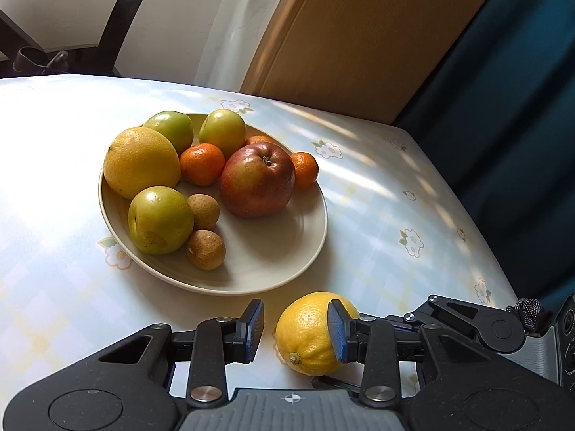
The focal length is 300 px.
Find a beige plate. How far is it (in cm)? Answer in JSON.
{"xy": [269, 251], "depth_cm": 24.4}
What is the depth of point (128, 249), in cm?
16.7
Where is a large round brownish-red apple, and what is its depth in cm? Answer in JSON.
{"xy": [258, 176], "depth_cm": 21.3}
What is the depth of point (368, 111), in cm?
53.6
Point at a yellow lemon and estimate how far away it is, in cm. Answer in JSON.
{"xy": [304, 344], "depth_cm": 15.2}
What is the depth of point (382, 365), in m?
0.072
